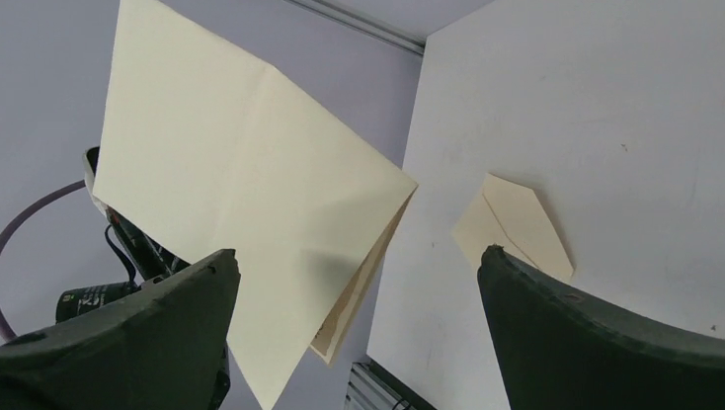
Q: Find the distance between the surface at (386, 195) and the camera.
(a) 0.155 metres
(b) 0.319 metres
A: (a) 0.155 metres
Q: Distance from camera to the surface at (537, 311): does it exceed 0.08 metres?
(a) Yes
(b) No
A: (a) Yes
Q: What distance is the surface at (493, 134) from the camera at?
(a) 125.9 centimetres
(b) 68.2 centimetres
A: (b) 68.2 centimetres
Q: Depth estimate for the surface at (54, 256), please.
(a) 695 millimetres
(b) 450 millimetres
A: (a) 695 millimetres
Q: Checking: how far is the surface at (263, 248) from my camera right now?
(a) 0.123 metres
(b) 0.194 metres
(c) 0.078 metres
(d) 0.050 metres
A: (b) 0.194 metres
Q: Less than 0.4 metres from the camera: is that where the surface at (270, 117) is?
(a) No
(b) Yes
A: (b) Yes
